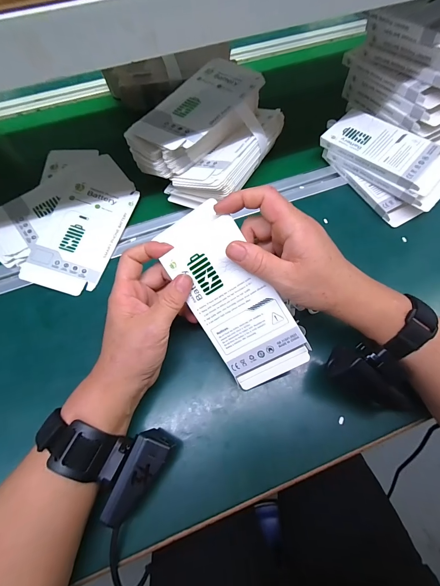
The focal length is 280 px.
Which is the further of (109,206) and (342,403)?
(109,206)

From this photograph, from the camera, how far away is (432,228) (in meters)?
0.355

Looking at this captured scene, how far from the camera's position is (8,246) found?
0.351 m

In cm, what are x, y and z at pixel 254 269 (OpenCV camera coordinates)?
(2.8, -2.0, 22.8)

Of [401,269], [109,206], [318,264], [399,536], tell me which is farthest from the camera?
[399,536]

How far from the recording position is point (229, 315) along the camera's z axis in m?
0.257

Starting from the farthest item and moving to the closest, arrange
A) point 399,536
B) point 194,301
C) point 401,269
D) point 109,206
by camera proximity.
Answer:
1. point 399,536
2. point 109,206
3. point 401,269
4. point 194,301

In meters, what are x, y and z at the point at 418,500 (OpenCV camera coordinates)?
(0.617, 0.645, 0.841)

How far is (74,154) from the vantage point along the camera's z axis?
1.419 ft

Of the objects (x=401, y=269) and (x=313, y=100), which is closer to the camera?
(x=401, y=269)

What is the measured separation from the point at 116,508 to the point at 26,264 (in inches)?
11.07

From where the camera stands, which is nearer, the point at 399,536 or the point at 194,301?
the point at 194,301

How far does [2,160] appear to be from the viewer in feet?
1.586

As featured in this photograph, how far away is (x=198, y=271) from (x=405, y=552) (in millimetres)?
552

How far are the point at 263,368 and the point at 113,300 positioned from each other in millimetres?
154

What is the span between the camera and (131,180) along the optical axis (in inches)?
15.39

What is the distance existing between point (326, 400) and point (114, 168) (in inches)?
15.83

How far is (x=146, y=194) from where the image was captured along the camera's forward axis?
390 millimetres

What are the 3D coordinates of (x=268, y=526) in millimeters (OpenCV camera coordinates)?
(91, 431, 509)

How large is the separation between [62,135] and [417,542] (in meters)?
1.360

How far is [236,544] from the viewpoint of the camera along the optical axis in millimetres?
487

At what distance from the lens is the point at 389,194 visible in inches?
14.23
